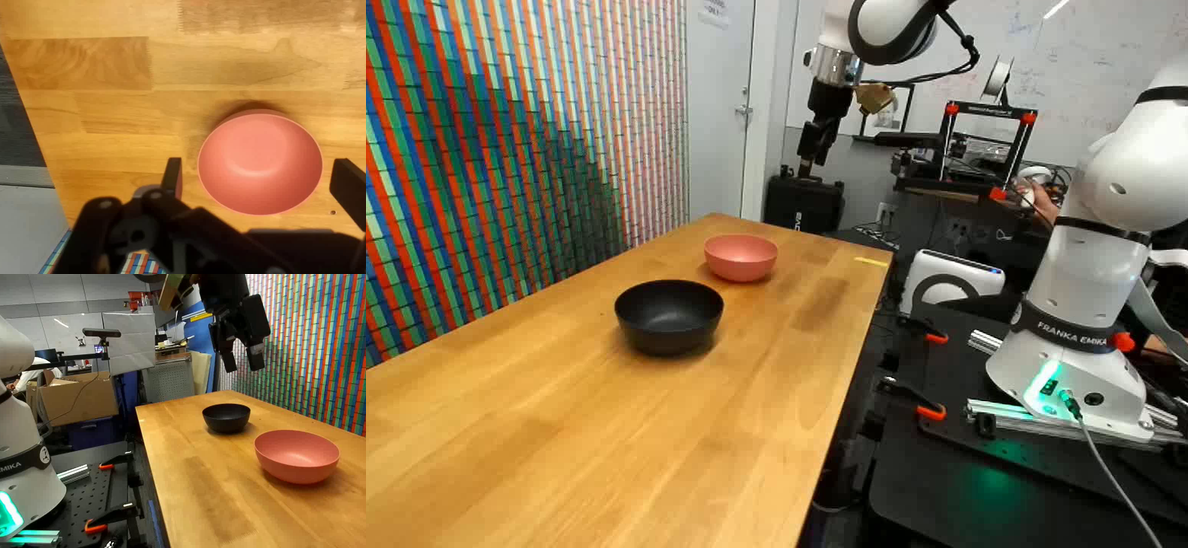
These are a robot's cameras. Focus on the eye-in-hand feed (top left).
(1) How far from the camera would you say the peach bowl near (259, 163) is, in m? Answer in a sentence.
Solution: In this image, the depth of the peach bowl near (259, 163) is roughly 0.447m.
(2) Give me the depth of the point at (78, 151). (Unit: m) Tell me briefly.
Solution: The point at (78, 151) sits 0.505m from the camera.
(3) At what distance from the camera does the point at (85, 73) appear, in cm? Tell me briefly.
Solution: Measured from the camera, the point at (85, 73) is 43.0cm away.
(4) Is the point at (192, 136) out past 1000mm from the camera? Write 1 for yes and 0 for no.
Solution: 0
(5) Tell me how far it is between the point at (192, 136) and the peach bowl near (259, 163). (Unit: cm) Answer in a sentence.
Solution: Measured point to point, the point at (192, 136) and the peach bowl near (259, 163) are 11.9cm apart.
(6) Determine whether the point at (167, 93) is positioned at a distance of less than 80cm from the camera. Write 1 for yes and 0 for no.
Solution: 1
